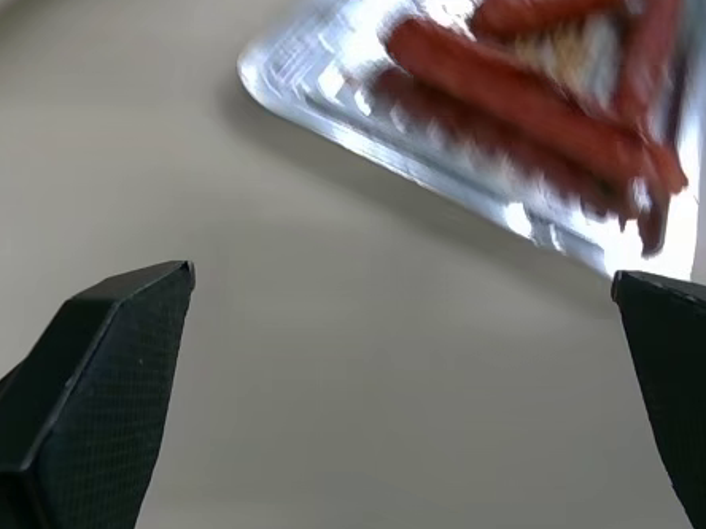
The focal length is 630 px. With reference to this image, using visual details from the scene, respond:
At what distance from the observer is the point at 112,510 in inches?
2.78

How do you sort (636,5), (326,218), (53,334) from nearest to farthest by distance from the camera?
(53,334) → (326,218) → (636,5)

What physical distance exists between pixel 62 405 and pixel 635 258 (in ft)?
0.56

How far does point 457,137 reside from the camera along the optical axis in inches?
7.94

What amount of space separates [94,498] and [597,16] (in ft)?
0.83

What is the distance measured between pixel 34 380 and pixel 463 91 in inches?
6.69

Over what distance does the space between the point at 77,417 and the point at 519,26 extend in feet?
0.72

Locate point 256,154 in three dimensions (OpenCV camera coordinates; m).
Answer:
(-0.027, -0.031, 0.178)

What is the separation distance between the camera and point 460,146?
199mm

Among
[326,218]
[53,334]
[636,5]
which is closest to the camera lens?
[53,334]

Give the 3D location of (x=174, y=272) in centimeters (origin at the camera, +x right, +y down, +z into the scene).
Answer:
(-2.6, 0.1, 9.2)

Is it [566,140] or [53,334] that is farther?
[566,140]

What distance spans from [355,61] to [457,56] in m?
0.03

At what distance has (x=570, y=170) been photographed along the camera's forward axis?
0.20m

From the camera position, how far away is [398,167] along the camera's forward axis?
18.8cm

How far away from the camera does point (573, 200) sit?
195 mm

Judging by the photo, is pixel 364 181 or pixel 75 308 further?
pixel 364 181

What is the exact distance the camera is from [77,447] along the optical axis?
2.50 inches

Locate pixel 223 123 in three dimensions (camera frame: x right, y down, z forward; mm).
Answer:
(-37, -41, 181)

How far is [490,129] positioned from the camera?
0.674 ft

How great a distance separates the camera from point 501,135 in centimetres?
20.5

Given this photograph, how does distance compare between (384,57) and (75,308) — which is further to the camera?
(384,57)
